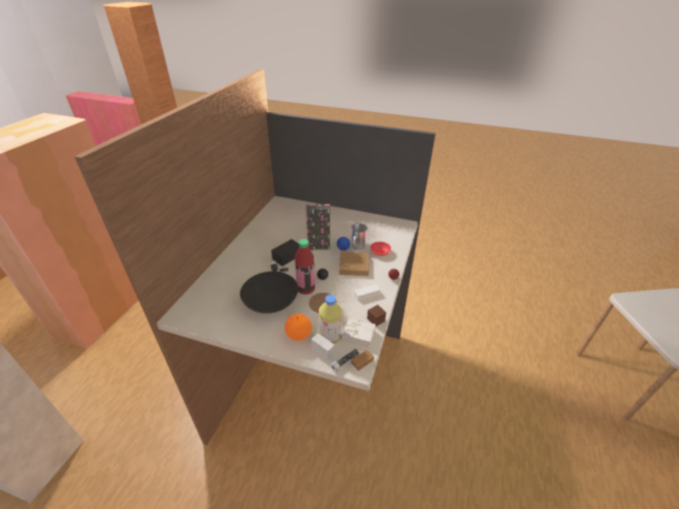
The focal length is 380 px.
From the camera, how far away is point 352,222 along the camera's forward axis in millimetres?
1697

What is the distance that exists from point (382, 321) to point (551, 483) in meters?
1.152

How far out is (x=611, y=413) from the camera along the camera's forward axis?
73.73 inches

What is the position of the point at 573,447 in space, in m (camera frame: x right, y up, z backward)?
(1.076, -0.888, -1.740)

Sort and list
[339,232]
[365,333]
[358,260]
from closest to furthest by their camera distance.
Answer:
[365,333] → [358,260] → [339,232]

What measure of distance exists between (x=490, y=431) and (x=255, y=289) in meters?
1.323

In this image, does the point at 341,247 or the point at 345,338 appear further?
the point at 341,247

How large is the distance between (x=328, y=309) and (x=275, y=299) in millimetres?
288

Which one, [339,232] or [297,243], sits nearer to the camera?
[297,243]

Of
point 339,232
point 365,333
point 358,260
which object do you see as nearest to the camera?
point 365,333

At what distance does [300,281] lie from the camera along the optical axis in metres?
1.298

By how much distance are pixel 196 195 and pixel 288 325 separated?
55.2 cm

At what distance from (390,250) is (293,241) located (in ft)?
1.262

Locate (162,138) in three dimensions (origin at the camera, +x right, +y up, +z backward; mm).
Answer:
(-507, 332, -1085)

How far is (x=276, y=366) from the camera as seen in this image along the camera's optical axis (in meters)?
2.064

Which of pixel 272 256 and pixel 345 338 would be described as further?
pixel 272 256

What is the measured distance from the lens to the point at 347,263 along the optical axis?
1.432 meters

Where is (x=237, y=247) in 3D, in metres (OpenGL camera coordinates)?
(-0.417, 0.029, -1.544)

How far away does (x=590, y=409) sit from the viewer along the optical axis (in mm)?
1889

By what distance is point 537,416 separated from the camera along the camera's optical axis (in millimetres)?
1854

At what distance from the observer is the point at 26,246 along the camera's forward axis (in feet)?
5.585

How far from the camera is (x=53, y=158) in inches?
68.44

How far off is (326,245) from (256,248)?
0.285m
